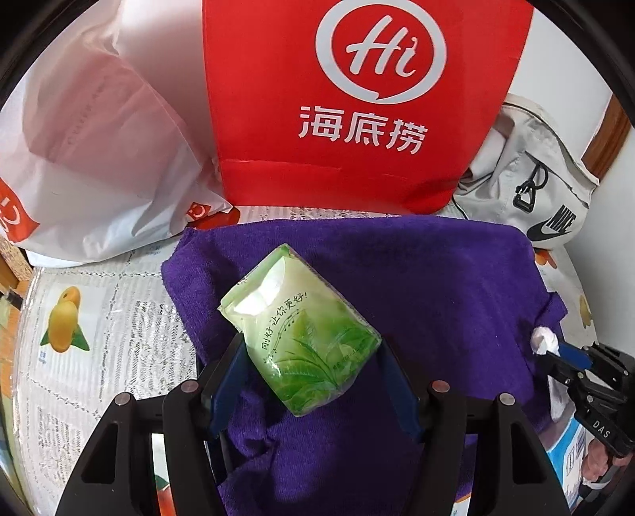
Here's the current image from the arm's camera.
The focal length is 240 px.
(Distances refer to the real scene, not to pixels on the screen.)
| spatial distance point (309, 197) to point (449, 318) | 16 centimetres. |
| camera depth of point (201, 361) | 12 centimetres. |
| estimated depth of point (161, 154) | 14 centimetres. |
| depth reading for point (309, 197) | 21 centimetres. |
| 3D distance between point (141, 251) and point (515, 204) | 39 centimetres. |
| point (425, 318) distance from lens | 18 centimetres. |
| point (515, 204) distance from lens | 20 centimetres. |
